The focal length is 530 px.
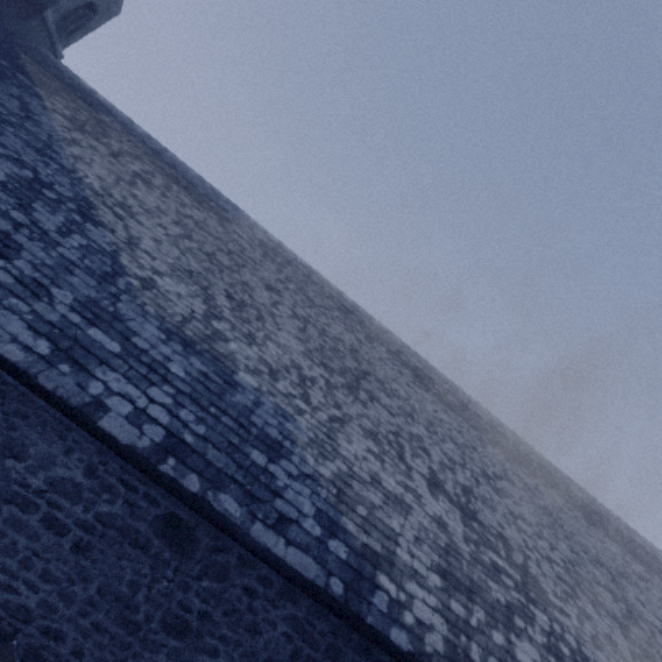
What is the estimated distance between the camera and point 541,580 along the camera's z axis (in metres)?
11.2

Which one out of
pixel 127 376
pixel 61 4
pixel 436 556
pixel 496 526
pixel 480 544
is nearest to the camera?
pixel 127 376

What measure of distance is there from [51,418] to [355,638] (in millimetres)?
5046

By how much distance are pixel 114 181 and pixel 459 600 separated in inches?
428

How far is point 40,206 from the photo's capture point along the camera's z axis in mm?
9879

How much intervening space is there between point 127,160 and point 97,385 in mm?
7587

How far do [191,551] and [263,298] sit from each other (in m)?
6.22

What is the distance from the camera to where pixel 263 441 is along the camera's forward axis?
8.99 meters

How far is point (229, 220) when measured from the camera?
14.6 m

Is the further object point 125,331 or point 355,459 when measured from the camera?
point 355,459

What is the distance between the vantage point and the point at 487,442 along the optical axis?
48.8ft

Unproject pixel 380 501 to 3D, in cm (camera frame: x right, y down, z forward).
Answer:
(94, 300, 966)

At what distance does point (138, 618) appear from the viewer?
7.23 metres

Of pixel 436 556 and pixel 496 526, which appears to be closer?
pixel 436 556

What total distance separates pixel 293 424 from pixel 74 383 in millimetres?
3620

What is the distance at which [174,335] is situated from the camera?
954 centimetres

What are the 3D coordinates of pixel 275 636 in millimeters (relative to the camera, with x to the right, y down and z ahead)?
(-667, 3977, 7519)

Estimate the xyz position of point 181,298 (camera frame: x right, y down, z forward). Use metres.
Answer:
(-2.78, -0.67, 10.45)

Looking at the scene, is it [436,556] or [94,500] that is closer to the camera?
[94,500]

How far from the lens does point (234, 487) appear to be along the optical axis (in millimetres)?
7952

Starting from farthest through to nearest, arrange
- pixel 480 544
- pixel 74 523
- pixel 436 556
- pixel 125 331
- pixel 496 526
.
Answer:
1. pixel 496 526
2. pixel 480 544
3. pixel 436 556
4. pixel 125 331
5. pixel 74 523

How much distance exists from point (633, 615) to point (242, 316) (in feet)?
38.5

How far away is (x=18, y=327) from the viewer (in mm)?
7716
